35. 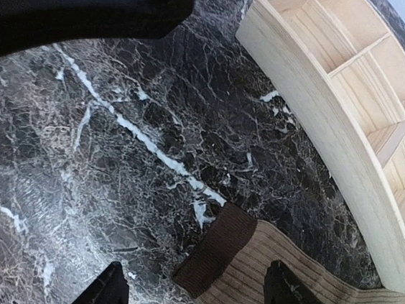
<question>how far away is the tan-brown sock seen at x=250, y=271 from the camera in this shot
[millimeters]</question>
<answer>167 millimetres</answer>
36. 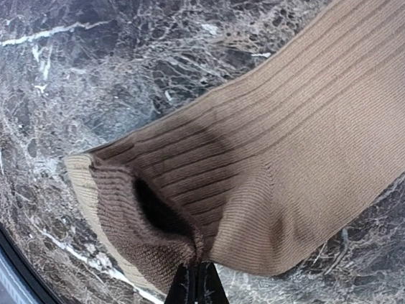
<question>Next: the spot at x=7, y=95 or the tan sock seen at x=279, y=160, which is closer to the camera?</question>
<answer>the tan sock seen at x=279, y=160</answer>
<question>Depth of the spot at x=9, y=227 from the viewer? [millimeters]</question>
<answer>209 millimetres</answer>
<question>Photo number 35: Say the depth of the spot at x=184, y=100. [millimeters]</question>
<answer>185 millimetres</answer>
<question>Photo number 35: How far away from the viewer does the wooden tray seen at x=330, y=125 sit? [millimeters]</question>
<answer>171 millimetres</answer>
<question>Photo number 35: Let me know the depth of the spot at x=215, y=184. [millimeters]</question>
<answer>178 millimetres</answer>
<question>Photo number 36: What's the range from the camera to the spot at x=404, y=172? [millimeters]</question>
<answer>84 millimetres</answer>
